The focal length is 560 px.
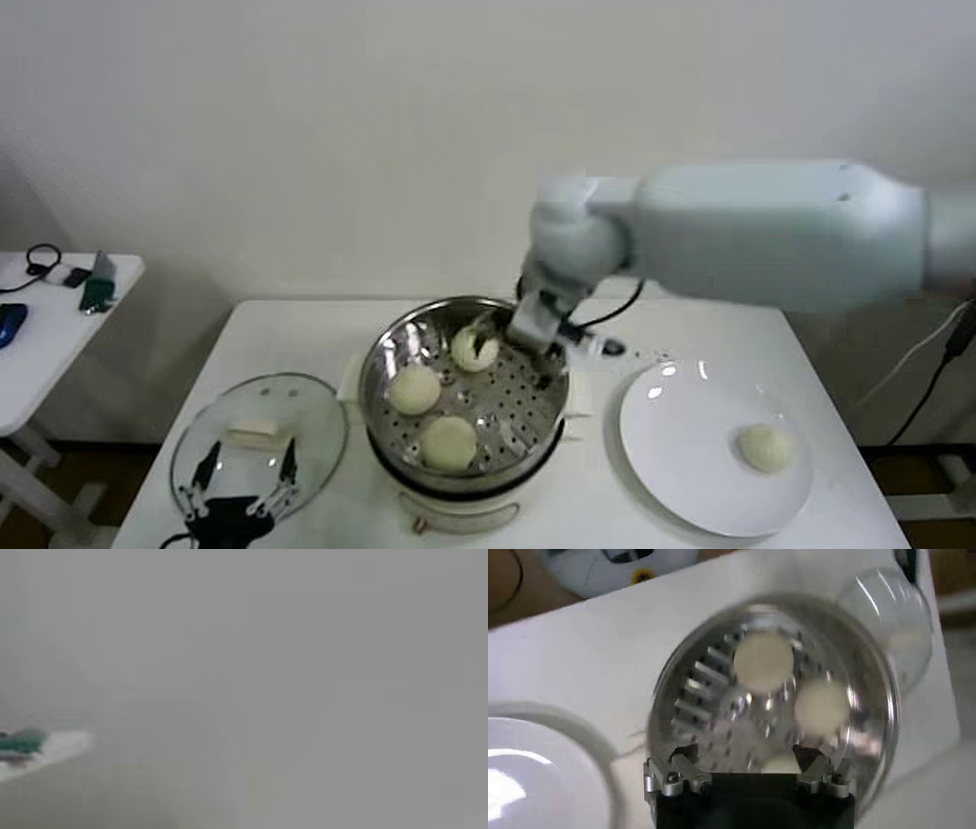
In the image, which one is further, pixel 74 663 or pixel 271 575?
pixel 74 663

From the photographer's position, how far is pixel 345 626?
646 mm

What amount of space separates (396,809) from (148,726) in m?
0.327

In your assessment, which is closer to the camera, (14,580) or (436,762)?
(436,762)

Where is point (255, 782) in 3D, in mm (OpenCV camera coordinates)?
(17, 117, 705)

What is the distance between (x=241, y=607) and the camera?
682mm

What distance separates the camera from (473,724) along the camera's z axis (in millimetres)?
614

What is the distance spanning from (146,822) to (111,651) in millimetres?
224

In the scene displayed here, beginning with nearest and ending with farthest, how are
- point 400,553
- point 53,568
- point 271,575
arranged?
1. point 400,553
2. point 271,575
3. point 53,568

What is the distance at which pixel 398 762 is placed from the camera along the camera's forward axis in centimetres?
64.7

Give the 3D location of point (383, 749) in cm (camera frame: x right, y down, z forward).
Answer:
(16.7, 7.3, 65.1)

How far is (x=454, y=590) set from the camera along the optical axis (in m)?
0.602

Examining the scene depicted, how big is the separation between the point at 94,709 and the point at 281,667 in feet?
0.819

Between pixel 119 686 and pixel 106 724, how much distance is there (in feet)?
0.173

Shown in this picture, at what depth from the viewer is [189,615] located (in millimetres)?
703

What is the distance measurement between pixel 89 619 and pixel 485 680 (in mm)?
485

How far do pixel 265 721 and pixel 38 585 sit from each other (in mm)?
327

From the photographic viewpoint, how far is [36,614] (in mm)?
765

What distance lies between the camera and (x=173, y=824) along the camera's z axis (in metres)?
0.747

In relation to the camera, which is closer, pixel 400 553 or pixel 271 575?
pixel 400 553

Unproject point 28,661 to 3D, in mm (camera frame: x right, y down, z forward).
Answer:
(-265, -32, 777)

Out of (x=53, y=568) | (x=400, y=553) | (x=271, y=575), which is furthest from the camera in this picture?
(x=53, y=568)

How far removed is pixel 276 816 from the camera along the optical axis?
703mm
